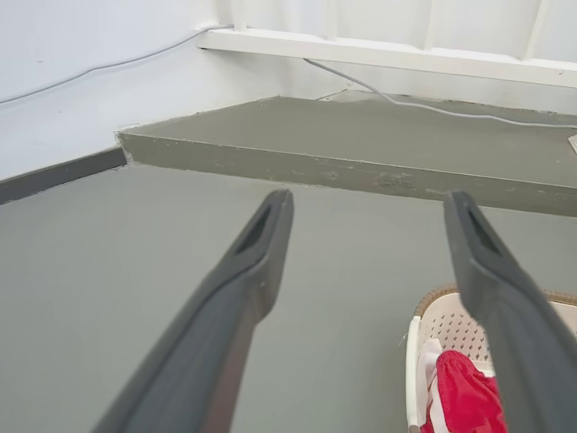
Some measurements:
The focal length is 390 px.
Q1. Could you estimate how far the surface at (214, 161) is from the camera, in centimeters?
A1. About 86.6 cm.

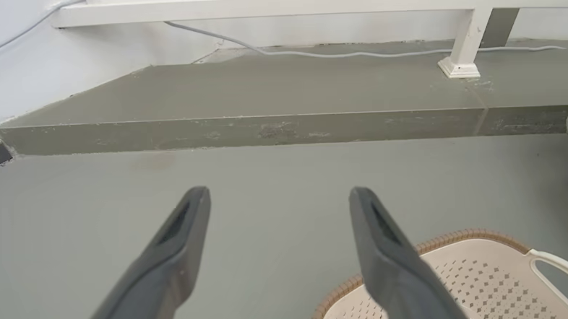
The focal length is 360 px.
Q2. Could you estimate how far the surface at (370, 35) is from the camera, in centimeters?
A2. About 102.0 cm.

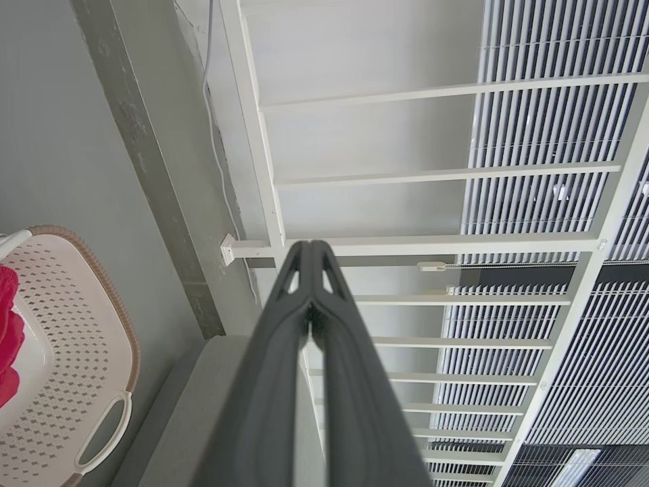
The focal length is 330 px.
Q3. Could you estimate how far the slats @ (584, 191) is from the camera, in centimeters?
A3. About 88.3 cm.

